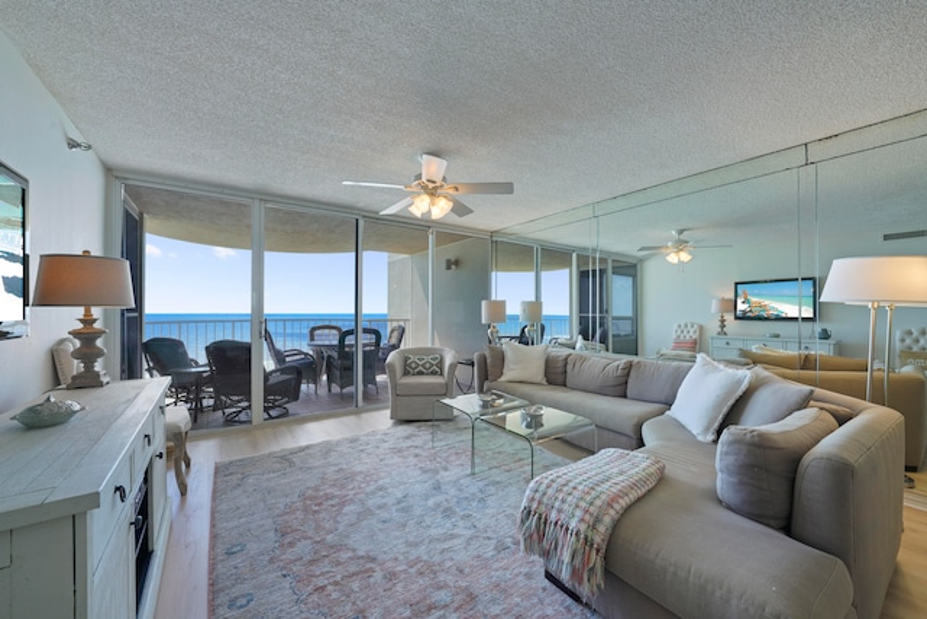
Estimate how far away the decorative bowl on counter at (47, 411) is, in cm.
126.3
